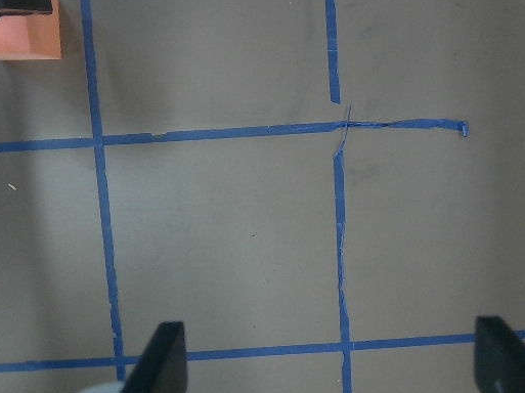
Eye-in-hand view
Image-frame vertical shift to point the fingers at the orange block: up
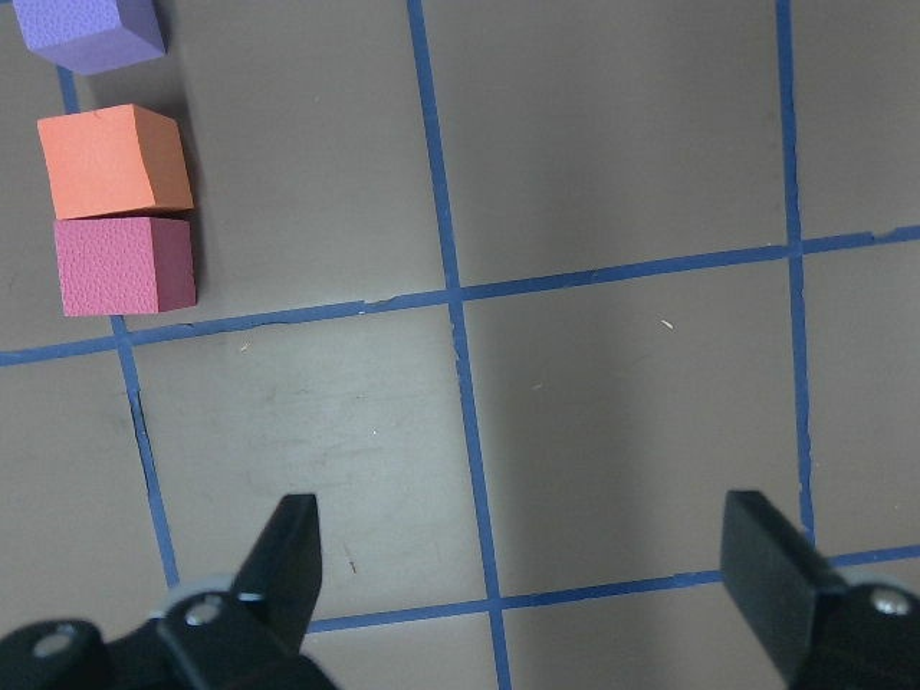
Image-frame vertical shift to point the fingers at the orange block at (x=112, y=158): up
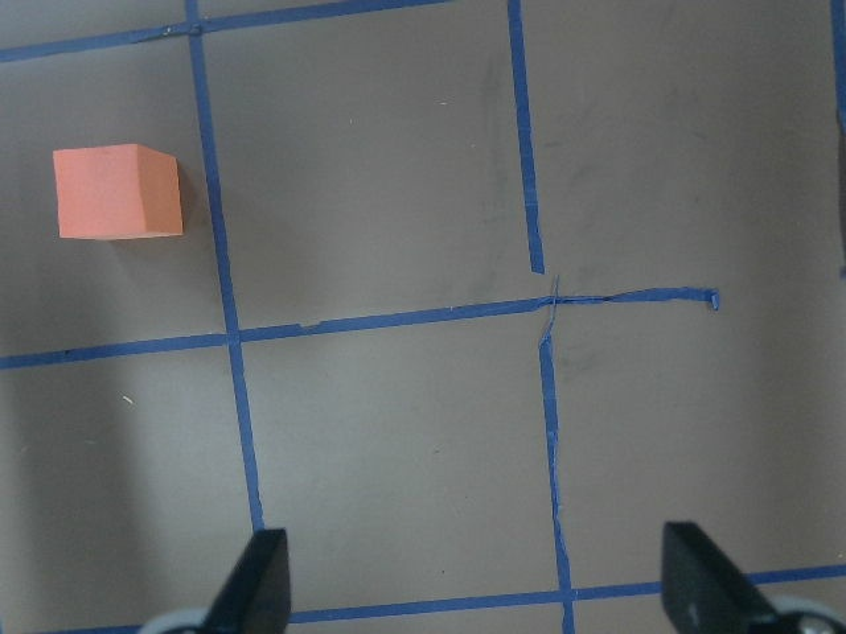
Image-frame vertical shift to point the fingers at the orange block: up
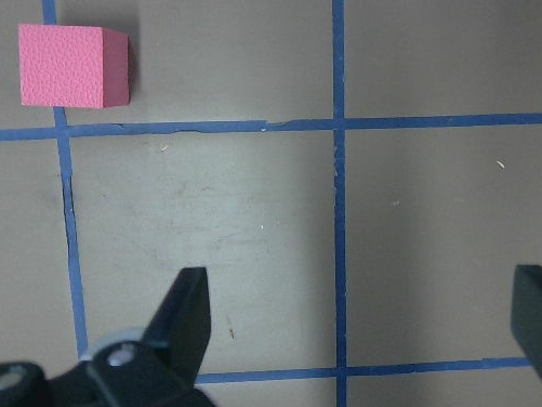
Image-frame vertical shift to point the fingers at the red-pink block: up
